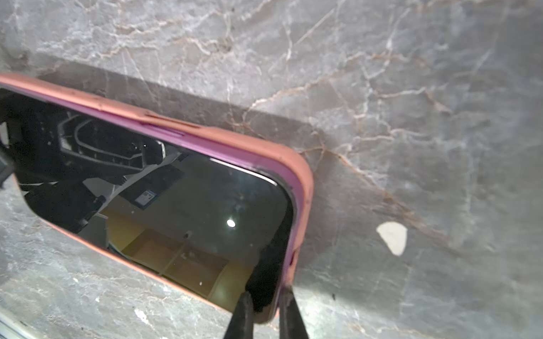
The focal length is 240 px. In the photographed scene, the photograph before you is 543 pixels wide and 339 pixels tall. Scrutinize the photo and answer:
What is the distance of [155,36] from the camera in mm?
84

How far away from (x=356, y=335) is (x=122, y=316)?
0.495 feet

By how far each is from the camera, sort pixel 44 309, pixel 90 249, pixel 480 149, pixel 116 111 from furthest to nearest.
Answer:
pixel 44 309, pixel 90 249, pixel 116 111, pixel 480 149

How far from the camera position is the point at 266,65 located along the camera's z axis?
7.6 centimetres

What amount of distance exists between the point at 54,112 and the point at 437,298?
16.0 cm

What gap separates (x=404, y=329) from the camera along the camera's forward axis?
0.311ft

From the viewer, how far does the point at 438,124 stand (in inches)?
2.67

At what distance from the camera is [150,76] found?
0.296 ft

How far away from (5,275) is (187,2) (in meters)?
0.27

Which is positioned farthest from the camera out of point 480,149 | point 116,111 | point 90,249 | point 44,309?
point 44,309

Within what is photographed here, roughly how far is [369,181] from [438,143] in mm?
21

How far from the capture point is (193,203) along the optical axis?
92 mm

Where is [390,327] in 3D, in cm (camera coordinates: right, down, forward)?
(4.7, 5.8, 9.7)

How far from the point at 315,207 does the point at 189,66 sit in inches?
2.57

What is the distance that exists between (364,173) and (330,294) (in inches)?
2.03

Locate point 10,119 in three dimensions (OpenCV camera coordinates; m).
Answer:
(-0.119, -0.021, 0.106)

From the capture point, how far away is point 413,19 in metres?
0.06

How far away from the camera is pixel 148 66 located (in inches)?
3.49

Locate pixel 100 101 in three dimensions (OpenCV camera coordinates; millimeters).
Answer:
(-67, -25, 92)

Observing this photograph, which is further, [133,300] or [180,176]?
[133,300]

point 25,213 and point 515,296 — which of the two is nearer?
point 515,296

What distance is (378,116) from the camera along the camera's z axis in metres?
0.07

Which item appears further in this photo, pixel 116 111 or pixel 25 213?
pixel 25 213
